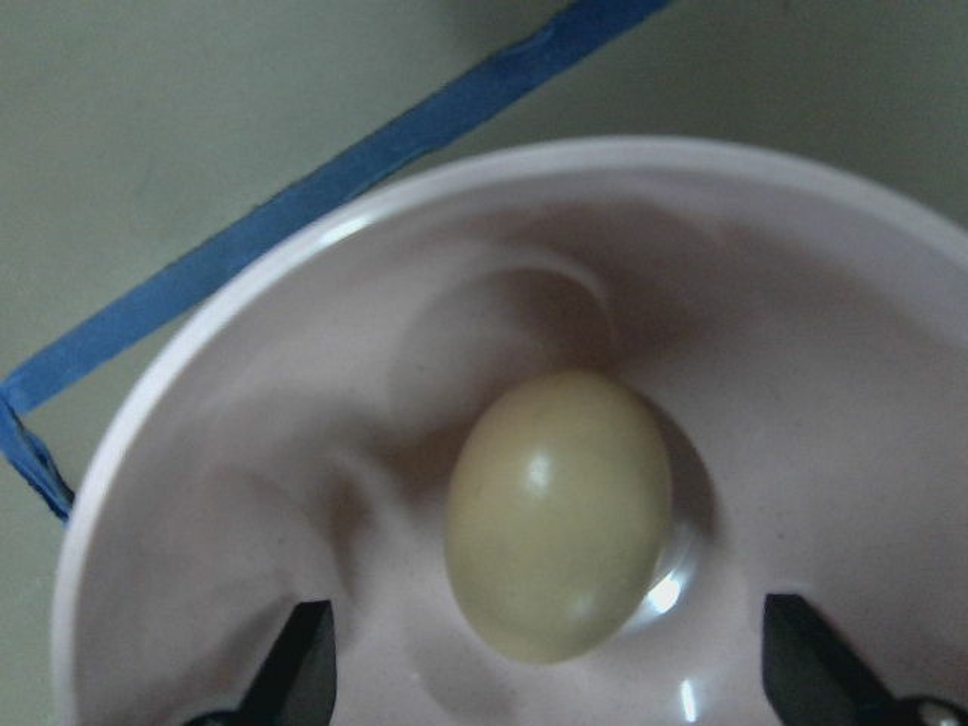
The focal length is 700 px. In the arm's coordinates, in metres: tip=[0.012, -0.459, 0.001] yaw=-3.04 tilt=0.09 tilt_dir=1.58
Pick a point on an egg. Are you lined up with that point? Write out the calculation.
Egg: at (560, 495)
Spot straight below the gripper: (542, 617)
Offset right in the picture ≈ 0.002 m
Offset up in the picture ≈ 0.039 m
Picture right, in the arm's axes = (cos(yaw), sin(yaw)) = (cos(-3.04), sin(-3.04)) = (-0.995, -0.101)
Picture up, in the arm's axes = (-sin(yaw), cos(yaw)) = (0.101, -0.995)
Move = offset right × picture right + offset up × picture up = 0.002 × (-0.995, -0.101) + 0.039 × (0.101, -0.995) = (0.002, -0.039) m
New position = tip + move = (0.012, -0.459) + (0.002, -0.039) = (0.014, -0.498) m
Distance to move = √(0.002² + (-0.039)²) = 0.039 m
Lined up (within 0.02 m)? 0.039 ≥ 0.02, so no
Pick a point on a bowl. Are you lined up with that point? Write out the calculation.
Bowl: at (778, 301)
Spot straight below the gripper: (542, 617)
Offset right in the picture ≈ 0.047 m
Offset up in the picture ≈ 0.072 m
Picture right, in the arm's axes = (cos(yaw), sin(yaw)) = (cos(-3.04), sin(-3.04)) = (-0.995, -0.101)
Picture up, in the arm's axes = (-sin(yaw), cos(yaw)) = (0.101, -0.995)
Move = offset right × picture right + offset up × picture up = 0.047 × (-0.995, -0.101) + 0.072 × (0.101, -0.995) = (-0.039, -0.076) m
New position = tip + move = (0.012, -0.459) + (-0.039, -0.076) = (-0.027, -0.535) m
Distance to move = √((-0.039)² + (-0.076)²) = 0.085 m
Lined up (within 0.02 m)? 0.085 ≥ 0.02, so no
